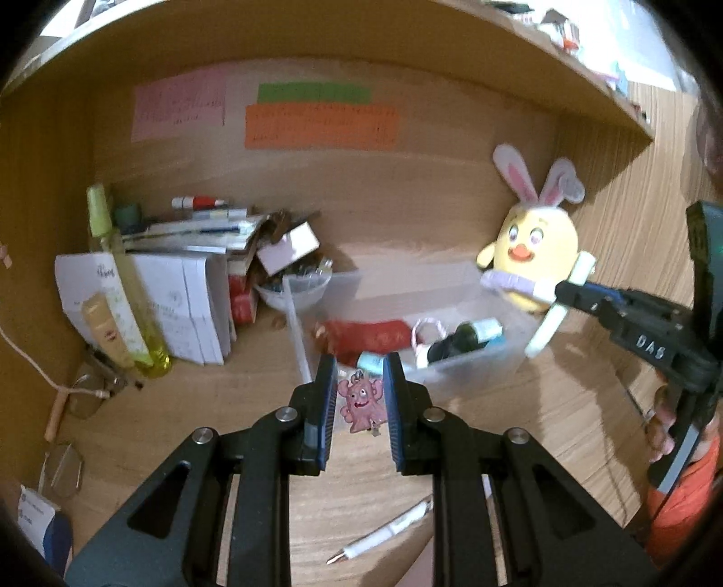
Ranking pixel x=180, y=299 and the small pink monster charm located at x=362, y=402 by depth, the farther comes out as pixel x=180, y=299.
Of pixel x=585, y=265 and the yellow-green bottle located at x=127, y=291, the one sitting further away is the yellow-green bottle located at x=127, y=291.
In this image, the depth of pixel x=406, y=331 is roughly 0.352 m.
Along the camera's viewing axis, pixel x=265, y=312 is 0.370 m out.
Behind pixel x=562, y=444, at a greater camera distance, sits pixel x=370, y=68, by 0.073 m.
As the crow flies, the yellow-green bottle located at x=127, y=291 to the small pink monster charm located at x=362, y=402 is 0.246 m.
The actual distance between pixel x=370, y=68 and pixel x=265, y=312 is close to 0.368 m.
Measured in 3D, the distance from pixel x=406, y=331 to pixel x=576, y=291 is 0.222 m.
